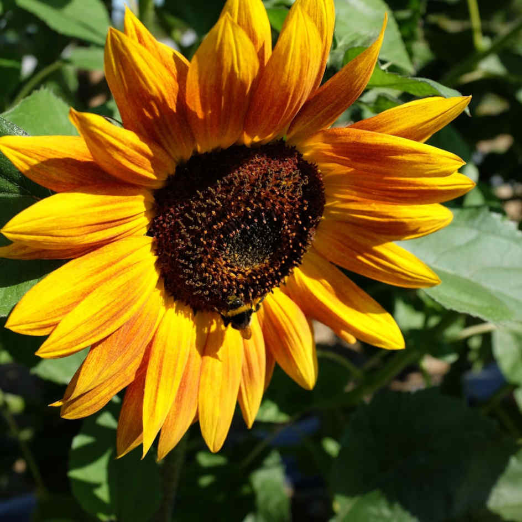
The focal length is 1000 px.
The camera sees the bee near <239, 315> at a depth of 14.7 inches.
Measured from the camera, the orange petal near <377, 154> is 13.5 inches away.
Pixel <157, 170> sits 13.3 inches from the camera.
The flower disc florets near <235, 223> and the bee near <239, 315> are 1.3 inches apart.
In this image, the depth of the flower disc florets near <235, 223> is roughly 14.7 inches.
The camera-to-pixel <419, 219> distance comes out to 14.2 inches.
